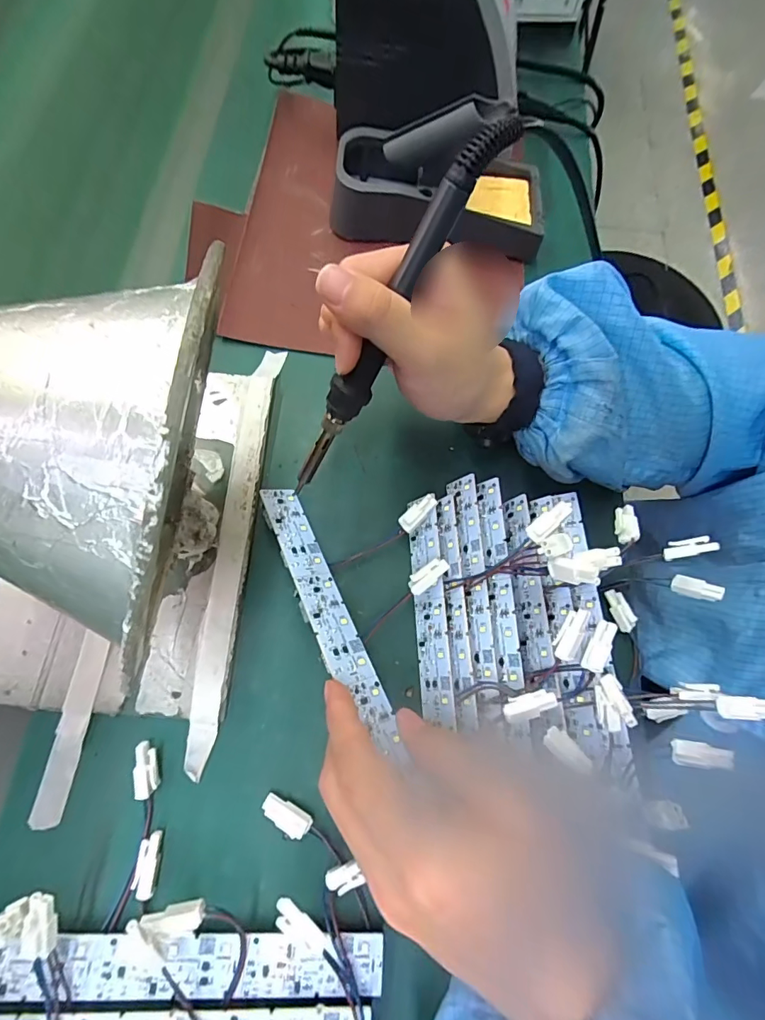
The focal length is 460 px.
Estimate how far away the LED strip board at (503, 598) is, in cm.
27.2
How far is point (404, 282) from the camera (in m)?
0.21
